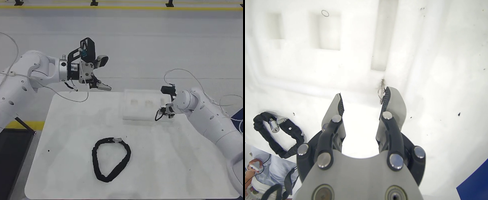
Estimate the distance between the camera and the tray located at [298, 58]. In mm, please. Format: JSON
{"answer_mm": 153}
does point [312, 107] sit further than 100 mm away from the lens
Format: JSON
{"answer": true}
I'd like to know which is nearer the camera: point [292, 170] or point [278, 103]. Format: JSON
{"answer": "point [278, 103]"}
